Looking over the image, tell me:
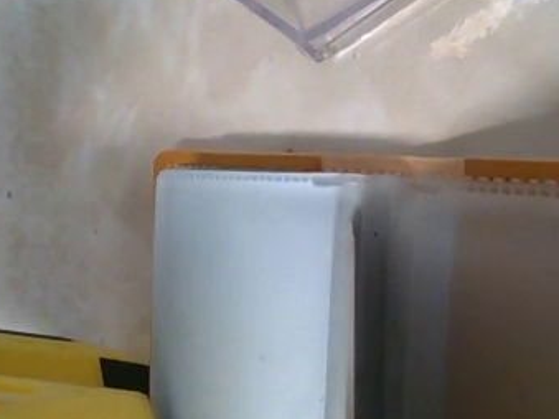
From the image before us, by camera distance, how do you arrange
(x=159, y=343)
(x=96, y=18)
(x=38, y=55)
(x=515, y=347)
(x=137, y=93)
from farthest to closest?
(x=38, y=55) > (x=96, y=18) > (x=137, y=93) > (x=159, y=343) > (x=515, y=347)

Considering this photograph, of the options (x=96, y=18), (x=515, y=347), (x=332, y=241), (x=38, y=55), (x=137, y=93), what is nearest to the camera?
(x=515, y=347)

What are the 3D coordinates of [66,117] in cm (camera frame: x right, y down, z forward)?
(-7.2, -3.1, 23.1)

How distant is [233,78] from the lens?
159mm

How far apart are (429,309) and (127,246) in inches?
4.75

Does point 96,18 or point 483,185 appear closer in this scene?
point 483,185

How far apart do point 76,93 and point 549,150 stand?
0.562 ft

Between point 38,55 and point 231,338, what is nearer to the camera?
point 231,338

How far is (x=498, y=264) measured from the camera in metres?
0.088

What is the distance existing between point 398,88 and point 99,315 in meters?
0.134

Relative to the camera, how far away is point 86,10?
0.721ft

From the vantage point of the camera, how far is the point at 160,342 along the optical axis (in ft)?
0.487

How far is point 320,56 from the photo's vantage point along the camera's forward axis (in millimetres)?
134

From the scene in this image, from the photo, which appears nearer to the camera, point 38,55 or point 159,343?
point 159,343

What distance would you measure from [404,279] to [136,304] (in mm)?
112

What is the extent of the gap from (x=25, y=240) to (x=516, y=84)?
21.1 centimetres

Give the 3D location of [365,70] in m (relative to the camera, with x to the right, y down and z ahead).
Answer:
(0.017, -0.027, 0.126)

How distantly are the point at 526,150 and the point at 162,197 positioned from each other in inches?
3.20

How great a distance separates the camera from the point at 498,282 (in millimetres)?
88

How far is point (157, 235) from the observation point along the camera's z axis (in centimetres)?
15.0

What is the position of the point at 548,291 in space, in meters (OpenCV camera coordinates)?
(0.035, 0.011, 0.081)

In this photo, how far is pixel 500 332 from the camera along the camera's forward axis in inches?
3.45

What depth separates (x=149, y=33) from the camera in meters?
0.189
